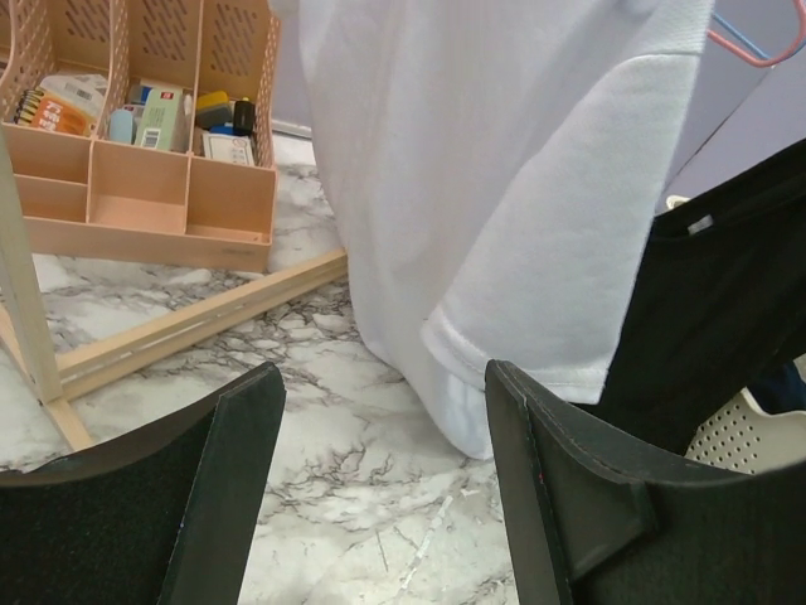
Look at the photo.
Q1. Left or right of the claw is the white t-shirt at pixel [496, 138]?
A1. Right for the white t-shirt at pixel [496, 138].

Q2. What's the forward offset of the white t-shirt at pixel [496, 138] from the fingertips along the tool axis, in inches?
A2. 6.5 in or so.

